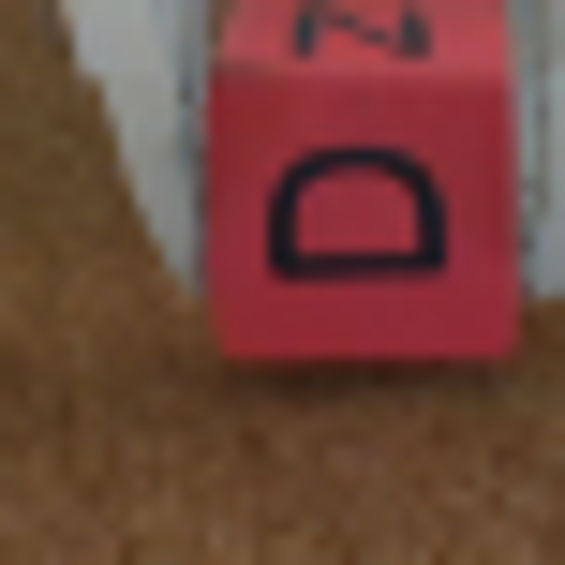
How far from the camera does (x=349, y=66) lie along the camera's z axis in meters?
0.167

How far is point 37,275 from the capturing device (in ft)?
0.705

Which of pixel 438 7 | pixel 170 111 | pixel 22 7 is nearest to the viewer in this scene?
pixel 170 111

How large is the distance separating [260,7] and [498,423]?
56 mm

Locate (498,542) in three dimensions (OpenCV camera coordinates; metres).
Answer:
(0.022, 0.026, 0.157)

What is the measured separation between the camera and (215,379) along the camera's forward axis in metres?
0.188

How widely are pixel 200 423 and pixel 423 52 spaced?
4.9 cm

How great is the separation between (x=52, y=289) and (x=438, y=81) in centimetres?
6.9

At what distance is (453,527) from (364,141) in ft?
0.138

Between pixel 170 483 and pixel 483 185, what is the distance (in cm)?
4.6

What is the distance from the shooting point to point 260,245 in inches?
6.94

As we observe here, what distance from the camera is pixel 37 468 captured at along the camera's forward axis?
6.74 inches

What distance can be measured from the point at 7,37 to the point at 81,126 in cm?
5.7

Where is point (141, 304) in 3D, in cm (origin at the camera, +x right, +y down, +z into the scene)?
(-1.8, 0.3, 20.7)

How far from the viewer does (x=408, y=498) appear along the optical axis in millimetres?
165

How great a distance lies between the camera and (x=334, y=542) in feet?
0.518

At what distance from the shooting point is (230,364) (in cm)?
19.1

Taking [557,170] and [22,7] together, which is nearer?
[557,170]

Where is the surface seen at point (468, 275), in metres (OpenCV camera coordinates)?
(0.021, -0.001, 0.177)

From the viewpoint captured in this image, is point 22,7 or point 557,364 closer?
point 557,364

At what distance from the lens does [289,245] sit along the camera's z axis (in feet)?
0.578

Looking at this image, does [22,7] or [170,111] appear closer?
[170,111]

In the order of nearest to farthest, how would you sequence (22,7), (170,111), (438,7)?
(170,111), (438,7), (22,7)
